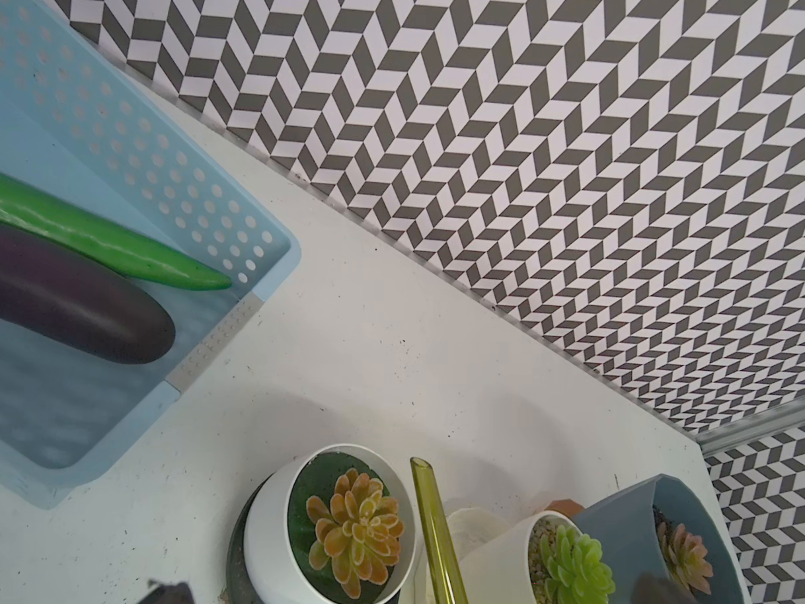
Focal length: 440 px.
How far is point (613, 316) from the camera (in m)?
0.66
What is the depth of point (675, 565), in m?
0.40
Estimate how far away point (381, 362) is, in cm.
45.3
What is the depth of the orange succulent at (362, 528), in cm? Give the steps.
Actual size ≈ 6.2 cm
Endpoints: (311, 566), (397, 504)
Size in pixels = sqrt((397 - 311)^2 + (566 - 504)^2) = 106 px
Distance = focal length * actual size / size in pixels = 440 * 6.2 / 106 = 25.7 cm
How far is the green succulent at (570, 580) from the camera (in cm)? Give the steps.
Actual size ≈ 5.0 cm
Endpoints: (545, 591), (607, 566)
Size in pixels = sqrt((607 - 545)^2 + (591 - 566)^2) = 67 px
Distance = focal length * actual size / size in pixels = 440 * 5.0 / 67 = 32.8 cm
